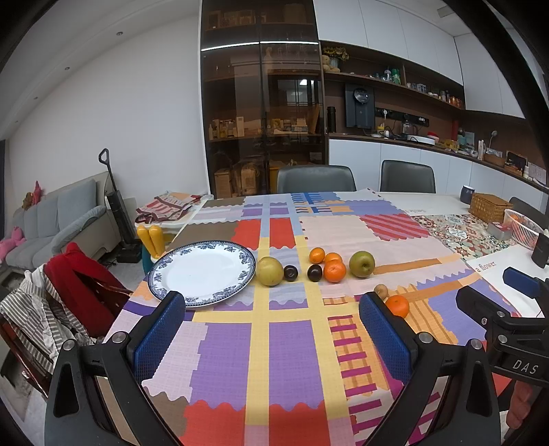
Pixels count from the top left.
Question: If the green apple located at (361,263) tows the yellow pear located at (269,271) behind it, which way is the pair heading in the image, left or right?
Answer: Right.

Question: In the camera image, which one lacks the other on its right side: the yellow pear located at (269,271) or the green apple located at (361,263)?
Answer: The green apple.

